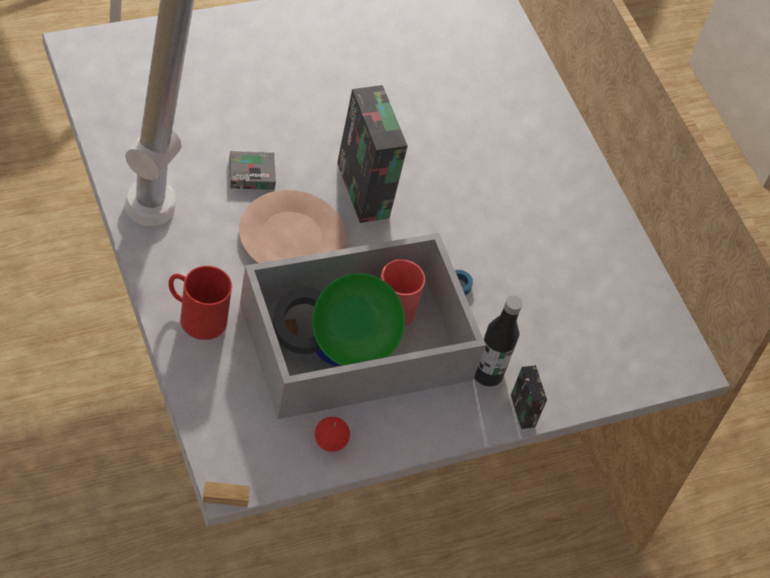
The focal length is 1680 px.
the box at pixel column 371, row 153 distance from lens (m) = 3.2
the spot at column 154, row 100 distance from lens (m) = 3.0
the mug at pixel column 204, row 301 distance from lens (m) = 3.1
